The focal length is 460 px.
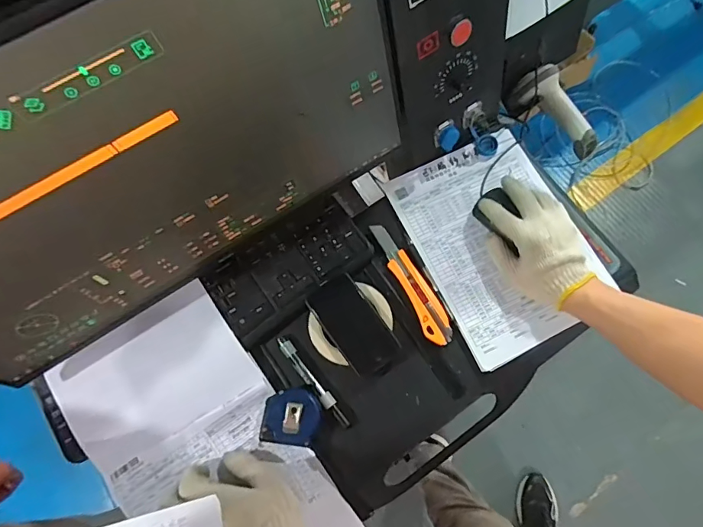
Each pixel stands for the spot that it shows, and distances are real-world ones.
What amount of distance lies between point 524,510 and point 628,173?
120.1 cm

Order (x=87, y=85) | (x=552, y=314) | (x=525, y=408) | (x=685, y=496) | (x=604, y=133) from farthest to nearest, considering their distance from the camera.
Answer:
(x=604, y=133) → (x=525, y=408) → (x=685, y=496) → (x=552, y=314) → (x=87, y=85)

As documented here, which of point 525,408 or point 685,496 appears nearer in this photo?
point 685,496

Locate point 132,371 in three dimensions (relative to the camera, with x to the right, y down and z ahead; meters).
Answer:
(-0.267, 0.133, 0.593)

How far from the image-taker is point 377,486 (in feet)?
1.865

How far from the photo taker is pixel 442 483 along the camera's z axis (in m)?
1.115

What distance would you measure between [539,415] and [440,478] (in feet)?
1.486

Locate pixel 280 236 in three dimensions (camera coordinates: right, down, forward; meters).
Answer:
(-0.095, -0.037, 0.636)

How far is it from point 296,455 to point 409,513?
94.8 cm

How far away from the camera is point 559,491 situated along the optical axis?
1.333m

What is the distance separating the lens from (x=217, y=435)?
0.582 meters

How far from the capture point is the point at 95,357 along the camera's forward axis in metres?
0.594

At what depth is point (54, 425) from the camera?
581mm

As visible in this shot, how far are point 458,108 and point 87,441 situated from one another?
623 millimetres

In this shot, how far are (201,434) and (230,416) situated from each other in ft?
0.128

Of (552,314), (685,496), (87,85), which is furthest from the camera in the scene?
(685,496)

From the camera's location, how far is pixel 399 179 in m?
0.656

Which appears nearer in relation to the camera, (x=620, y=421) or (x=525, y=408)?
(x=620, y=421)

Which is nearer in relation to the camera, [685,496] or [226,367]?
[226,367]

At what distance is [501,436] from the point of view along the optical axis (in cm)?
142.4

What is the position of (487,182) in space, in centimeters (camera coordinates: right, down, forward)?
(19.8, -11.9, 64.6)

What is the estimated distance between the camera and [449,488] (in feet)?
3.592

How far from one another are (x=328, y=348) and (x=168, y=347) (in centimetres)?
19.9
